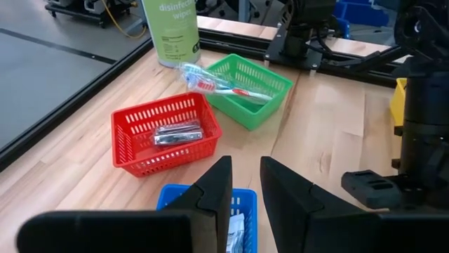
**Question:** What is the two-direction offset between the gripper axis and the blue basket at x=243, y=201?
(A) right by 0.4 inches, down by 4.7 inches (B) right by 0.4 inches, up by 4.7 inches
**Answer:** A

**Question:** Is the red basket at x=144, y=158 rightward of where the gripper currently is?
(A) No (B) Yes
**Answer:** A

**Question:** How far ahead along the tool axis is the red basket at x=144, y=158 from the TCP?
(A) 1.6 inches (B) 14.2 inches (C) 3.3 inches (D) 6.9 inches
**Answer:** D

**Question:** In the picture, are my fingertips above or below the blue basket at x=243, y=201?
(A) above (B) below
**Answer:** A

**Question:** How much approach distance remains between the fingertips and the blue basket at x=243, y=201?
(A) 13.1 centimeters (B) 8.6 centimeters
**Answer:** A

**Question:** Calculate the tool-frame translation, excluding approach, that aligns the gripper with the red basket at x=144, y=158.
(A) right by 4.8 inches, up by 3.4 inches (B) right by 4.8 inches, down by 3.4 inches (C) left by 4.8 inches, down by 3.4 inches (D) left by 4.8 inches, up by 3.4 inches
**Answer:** C

